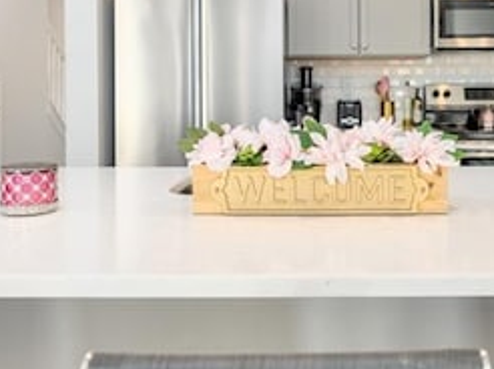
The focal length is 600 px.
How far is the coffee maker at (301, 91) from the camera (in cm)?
374.8
